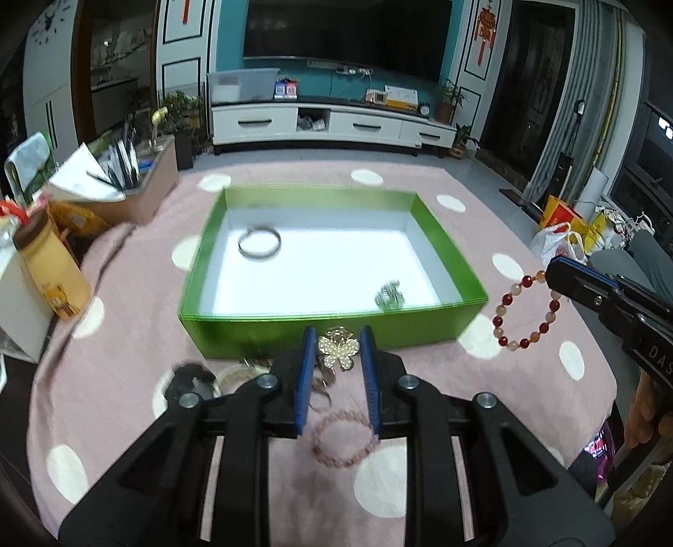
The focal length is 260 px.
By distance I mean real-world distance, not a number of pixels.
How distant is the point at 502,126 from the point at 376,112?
1777mm

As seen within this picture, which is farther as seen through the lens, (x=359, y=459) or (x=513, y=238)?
(x=513, y=238)

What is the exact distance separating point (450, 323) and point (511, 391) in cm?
12.6

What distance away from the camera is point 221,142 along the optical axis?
1.548 metres

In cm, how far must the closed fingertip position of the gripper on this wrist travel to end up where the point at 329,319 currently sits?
6.0

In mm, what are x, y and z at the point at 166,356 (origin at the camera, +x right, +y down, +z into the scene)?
(-171, 91, 208)

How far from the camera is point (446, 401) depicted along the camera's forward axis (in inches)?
2.77

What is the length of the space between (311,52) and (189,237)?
1.919m

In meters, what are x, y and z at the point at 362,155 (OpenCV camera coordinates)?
(0.201, -0.854, 1.863)

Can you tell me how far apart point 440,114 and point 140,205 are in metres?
2.506

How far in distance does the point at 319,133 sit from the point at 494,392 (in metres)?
1.900

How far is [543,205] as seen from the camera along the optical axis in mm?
1706

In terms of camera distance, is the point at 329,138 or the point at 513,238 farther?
the point at 329,138

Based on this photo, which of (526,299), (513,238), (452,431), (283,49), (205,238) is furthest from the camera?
(283,49)

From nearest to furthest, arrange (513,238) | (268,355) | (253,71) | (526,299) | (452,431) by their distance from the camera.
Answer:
(452,431)
(268,355)
(526,299)
(513,238)
(253,71)

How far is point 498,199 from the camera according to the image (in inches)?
69.02

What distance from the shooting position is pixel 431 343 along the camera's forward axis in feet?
0.867

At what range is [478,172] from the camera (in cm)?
216.7

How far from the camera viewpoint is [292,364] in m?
0.092

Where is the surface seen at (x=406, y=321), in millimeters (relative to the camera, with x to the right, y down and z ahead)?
(59, 46, 211)

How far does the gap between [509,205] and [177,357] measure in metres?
2.251

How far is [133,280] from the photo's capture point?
26.5 centimetres

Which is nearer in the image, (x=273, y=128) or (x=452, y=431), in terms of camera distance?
(x=452, y=431)

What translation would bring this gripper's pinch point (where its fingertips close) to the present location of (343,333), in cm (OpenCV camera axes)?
(0.4, 0.0, 0.1)

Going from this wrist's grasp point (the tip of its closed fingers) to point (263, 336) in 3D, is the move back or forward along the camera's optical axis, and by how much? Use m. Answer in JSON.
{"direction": "forward", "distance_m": 0.064}

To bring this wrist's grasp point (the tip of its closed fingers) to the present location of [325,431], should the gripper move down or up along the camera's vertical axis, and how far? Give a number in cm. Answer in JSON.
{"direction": "down", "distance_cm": 10.5}

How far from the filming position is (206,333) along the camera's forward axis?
0.599ft
